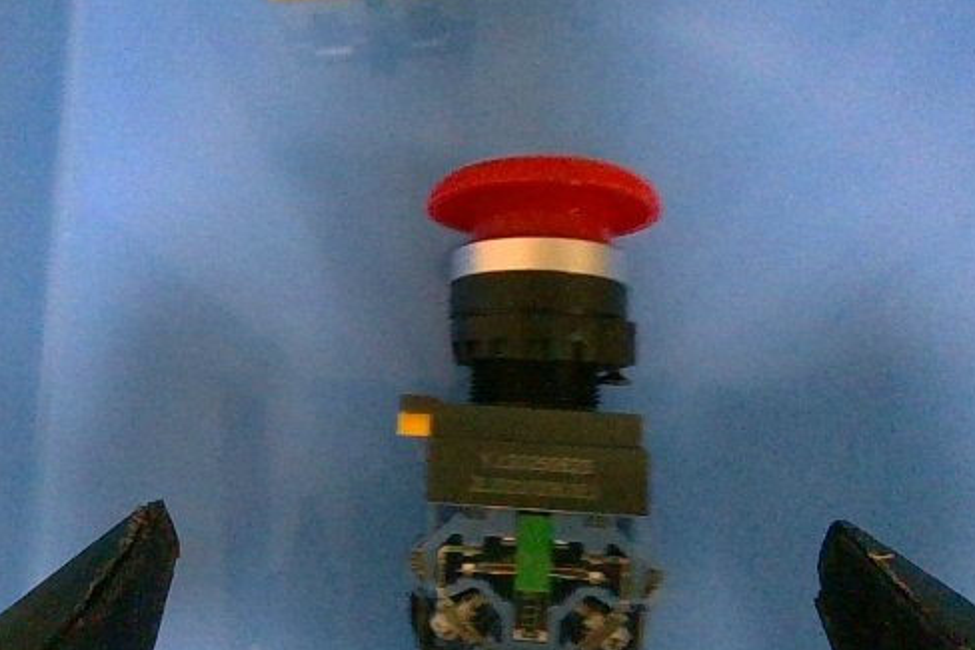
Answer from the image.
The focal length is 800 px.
Query: If I wanted my jaws lined up with the button @ [536, 435], how far would I slide sideways?
Result: Should be 0.9 cm to the right.
Query: If I wanted my jaws lined up with the blue tray @ [14, 357], how far would I slide sideways?
Result: Should be 8.3 cm to the left.
Query: How far to go forward till I'm level with the button @ [536, 435]?
Result: Around 1.5 cm to go.
Query: What forward advance puts the fingertips level with the blue tray @ [14, 357]?
Result: I'd say 5.1 cm.
